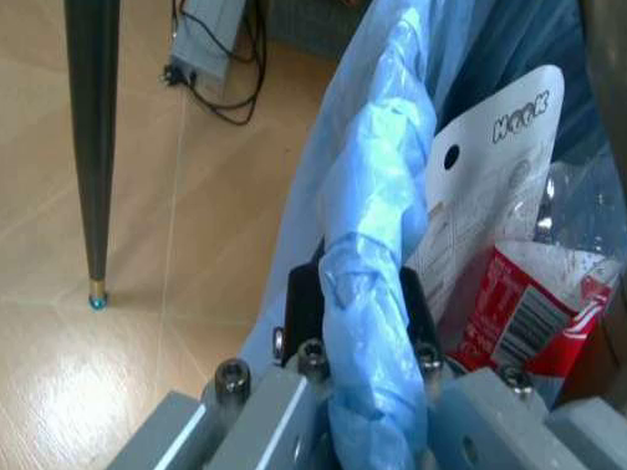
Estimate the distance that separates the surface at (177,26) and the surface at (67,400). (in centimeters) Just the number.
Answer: 70.6
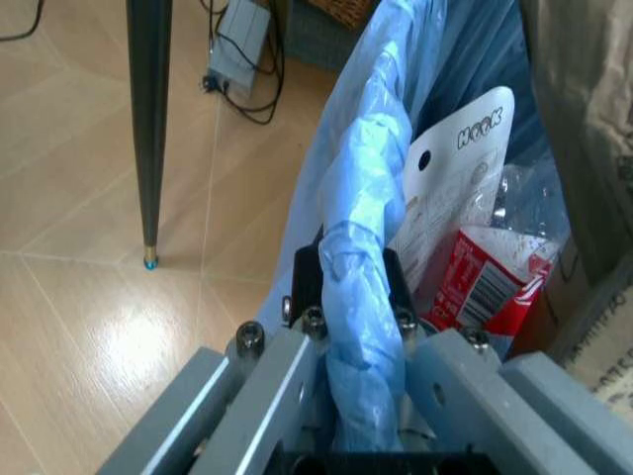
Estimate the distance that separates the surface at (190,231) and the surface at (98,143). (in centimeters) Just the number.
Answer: 29.1
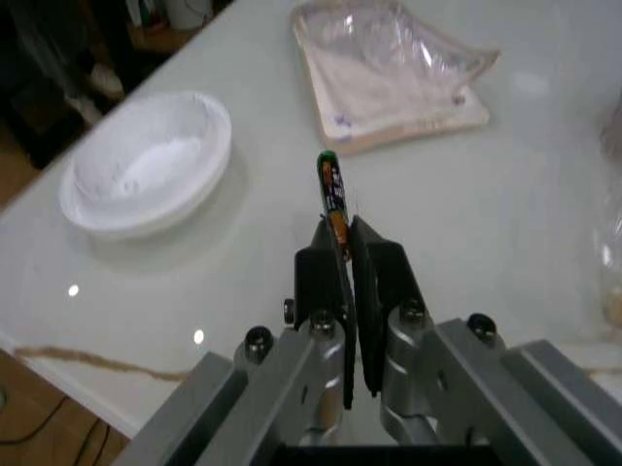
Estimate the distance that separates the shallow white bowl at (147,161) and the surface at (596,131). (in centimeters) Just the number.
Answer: 27.0
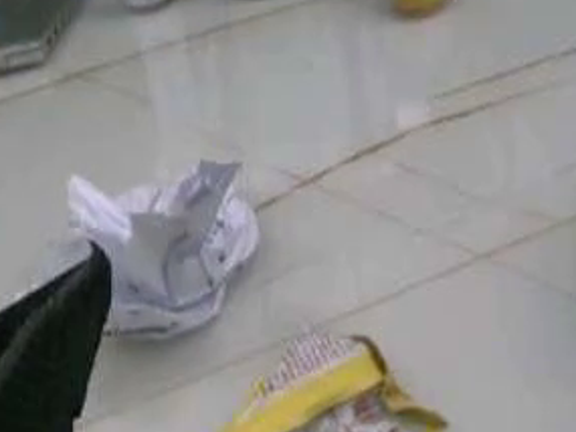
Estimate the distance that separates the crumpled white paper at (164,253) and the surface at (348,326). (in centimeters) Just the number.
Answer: 9.3
